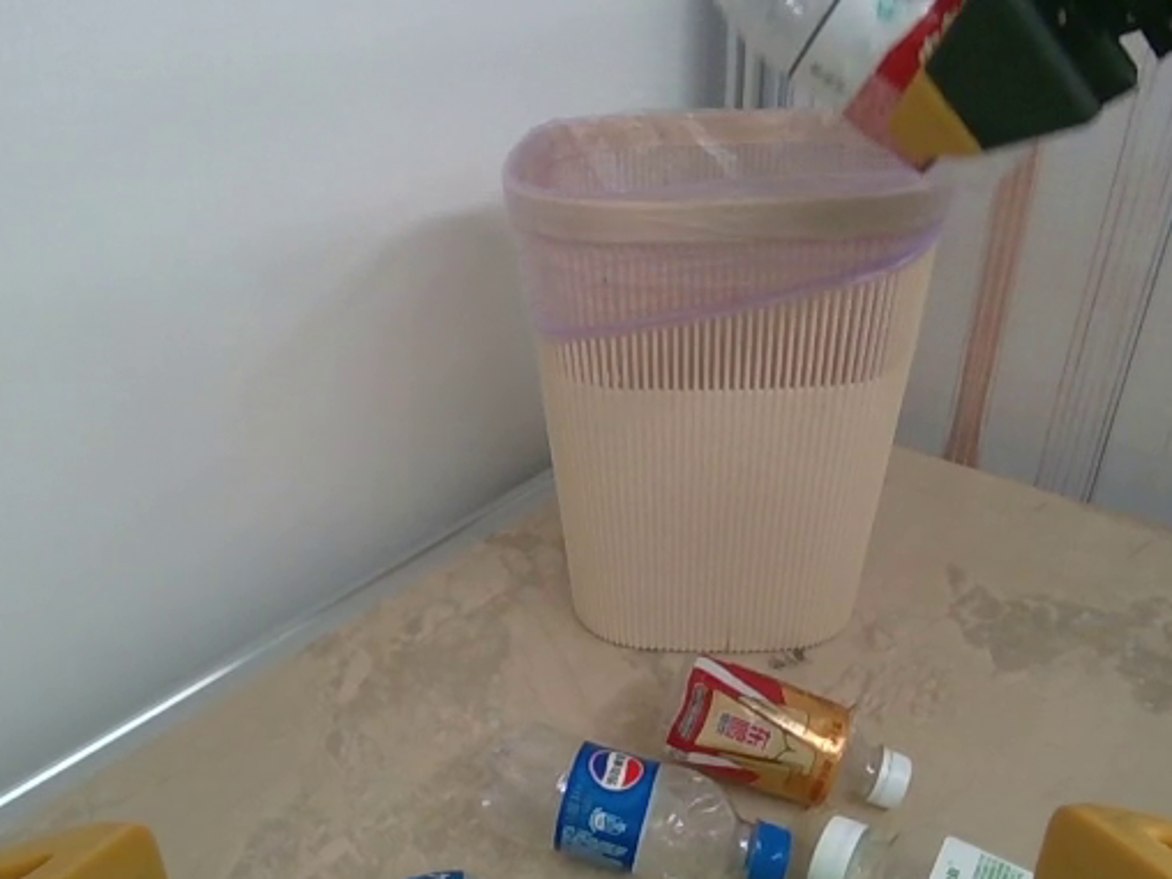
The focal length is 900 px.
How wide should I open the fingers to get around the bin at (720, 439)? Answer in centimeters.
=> I'd say 20.0 cm.
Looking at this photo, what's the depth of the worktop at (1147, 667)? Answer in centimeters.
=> Maybe 57.3 cm.
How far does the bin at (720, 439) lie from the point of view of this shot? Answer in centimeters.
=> That's 48.0 cm.
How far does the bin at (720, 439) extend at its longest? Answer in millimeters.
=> Probably 363 mm.
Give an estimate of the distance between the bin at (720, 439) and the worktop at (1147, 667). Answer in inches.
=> That's roughly 13.2 in.
